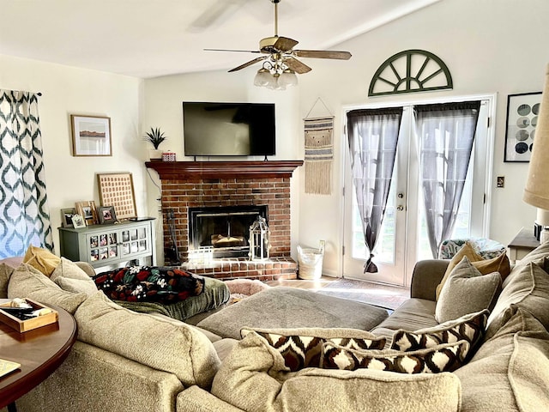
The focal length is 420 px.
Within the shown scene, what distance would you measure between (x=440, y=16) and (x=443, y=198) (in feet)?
5.88

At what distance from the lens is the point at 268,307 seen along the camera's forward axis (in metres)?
2.65

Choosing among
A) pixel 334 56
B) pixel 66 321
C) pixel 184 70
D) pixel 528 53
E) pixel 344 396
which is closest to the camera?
pixel 344 396

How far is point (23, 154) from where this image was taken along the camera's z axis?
148 inches

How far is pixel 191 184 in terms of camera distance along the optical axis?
5.00 metres

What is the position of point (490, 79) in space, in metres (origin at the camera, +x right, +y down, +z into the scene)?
(2.02, -1.18, 3.88)

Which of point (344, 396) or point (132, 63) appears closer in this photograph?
point (344, 396)

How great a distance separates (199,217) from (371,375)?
4.22 metres

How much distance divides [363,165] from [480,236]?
4.68 ft

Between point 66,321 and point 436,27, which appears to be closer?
point 66,321

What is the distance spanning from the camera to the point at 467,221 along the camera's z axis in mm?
4141

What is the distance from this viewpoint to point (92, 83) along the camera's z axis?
439cm

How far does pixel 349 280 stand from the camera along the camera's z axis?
4.98 m

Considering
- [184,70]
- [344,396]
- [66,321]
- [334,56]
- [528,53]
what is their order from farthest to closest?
[184,70] > [528,53] > [334,56] > [66,321] > [344,396]

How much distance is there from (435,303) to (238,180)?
2.90 meters

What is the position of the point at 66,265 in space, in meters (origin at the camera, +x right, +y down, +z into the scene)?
(-1.25, 0.36, 2.51)

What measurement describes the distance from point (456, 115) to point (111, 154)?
3.66 metres

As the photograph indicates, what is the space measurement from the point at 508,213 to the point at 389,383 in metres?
3.46

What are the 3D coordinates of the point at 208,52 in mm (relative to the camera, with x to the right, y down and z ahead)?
(-653, -1523, 4133)

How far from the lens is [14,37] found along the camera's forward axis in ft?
10.3

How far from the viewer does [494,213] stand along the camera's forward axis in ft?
13.0

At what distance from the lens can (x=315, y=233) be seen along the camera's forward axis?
525 cm

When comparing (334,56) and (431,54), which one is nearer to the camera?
(334,56)
